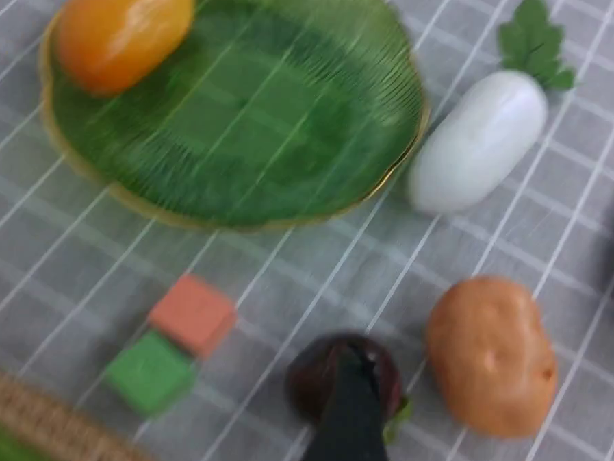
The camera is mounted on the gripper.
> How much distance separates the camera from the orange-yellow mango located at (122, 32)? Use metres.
0.409 m.
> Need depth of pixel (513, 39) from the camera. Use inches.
18.1 in.
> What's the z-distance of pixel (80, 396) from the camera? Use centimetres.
36.0 cm.
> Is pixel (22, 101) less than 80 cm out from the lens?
Yes.
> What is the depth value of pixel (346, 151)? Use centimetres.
44.6 cm.
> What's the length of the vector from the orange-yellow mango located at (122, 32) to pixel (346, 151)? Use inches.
6.7 in.
